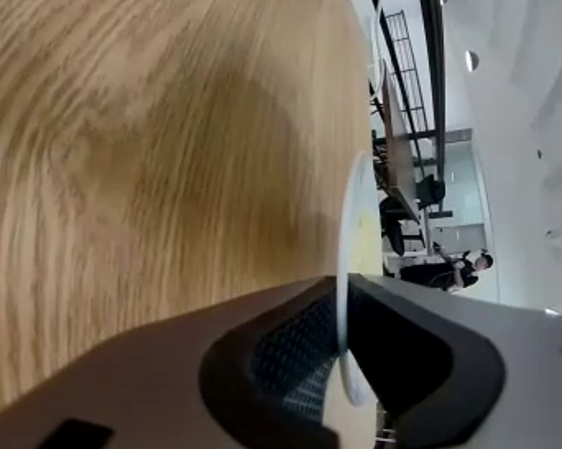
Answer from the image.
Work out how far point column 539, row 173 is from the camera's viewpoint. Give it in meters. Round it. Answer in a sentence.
Looking through the camera, point column 539, row 173 is about 3.16 meters away.
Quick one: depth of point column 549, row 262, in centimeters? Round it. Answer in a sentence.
The z-distance from the camera to point column 549, row 262 is 307 centimeters.
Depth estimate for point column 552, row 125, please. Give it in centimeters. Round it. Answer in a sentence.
Looking through the camera, point column 552, row 125 is about 245 centimeters away.
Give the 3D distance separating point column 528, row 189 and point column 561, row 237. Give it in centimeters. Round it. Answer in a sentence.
The real-world distance between point column 528, row 189 and point column 561, row 237 is approximately 125 centimeters.
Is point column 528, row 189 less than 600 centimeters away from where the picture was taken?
Yes.
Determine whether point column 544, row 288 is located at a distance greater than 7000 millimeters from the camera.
No.
